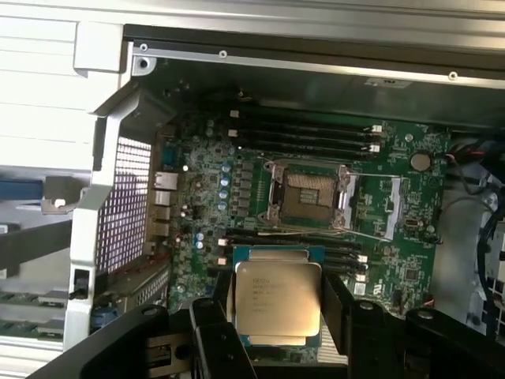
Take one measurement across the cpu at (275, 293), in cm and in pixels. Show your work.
Physical size ~ 4.3 cm
Edges: (274, 345), (276, 245)
Size in pixels = sqrt((276 - 274)**2 + (345 - 245)**2) = 100 px
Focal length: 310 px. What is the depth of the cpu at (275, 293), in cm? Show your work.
Distance from the camera = focal length * physical size / size in pixels = 310 * 4.3 / 100 = 13.3 cm
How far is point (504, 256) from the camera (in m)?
0.25
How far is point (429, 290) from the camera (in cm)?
33.6
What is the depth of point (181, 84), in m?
0.27
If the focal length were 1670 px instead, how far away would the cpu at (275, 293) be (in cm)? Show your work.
Distance from the camera = focal length * physical size / size in pixels = 1670 * 4.3 / 100 = 71.8 cm
